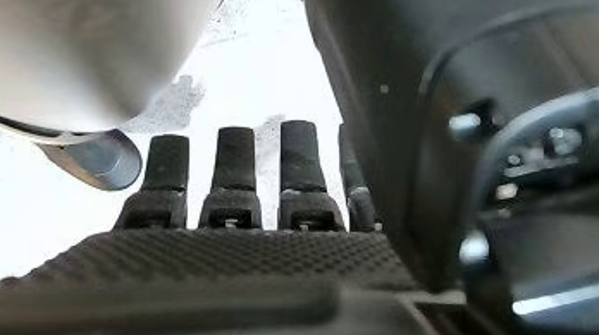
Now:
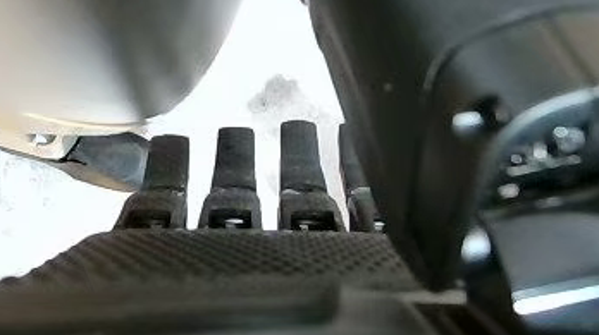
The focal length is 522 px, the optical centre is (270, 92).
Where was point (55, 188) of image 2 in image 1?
[31, 164]
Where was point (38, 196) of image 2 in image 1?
[12, 167]
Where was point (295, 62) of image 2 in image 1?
[302, 106]
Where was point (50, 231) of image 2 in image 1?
[12, 205]
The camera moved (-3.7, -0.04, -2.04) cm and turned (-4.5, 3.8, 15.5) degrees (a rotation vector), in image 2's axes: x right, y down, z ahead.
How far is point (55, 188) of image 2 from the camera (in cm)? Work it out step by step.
Match in image 1: (31, 164)
Lens distortion: small
Without the rotation = (31, 164) rotated by (4.5, -3.8, -15.5) degrees = (15, 192)
Shift in x = 15 − 55 = -40 px
Pixels from centre = 15 − 270 = -255 px
Depth = (focal length × move right − pixels from centre × move ahead) ÷ shift = (522 × (-3.7) − (-255) × (-2.04)) ÷ (-40) = (-1931.4 − 520.2) ÷ (-40) = -2451.6 ÷ (-40) = 61.3 cm
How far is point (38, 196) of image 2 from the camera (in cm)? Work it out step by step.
Match in image 1: (12, 167)
Lens distortion: small
Without the rotation = (12, 167) rotated by (4.5, -3.8, -15.5) degrees = (-3, 200)
Shift in x = -3 − 38 = -41 px
Pixels from centre = -3 − 270 = -273 px
Depth = (focal length × move right − pixels from centre × move ahead) ÷ shift = (522 × (-3.7) − (-273) × (-2.04)) ÷ (-41) = (-1931.4 − 556.92) ÷ (-41) = -2488.32 ÷ (-41) = 60.7 cm
